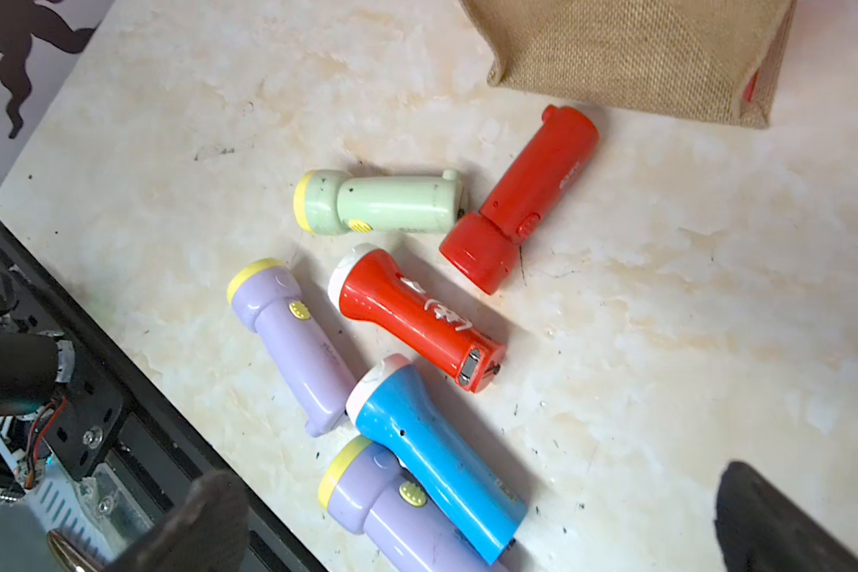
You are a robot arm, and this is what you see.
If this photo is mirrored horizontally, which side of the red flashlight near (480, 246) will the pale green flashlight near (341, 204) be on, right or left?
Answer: right
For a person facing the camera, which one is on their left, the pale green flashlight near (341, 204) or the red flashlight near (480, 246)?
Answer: the red flashlight
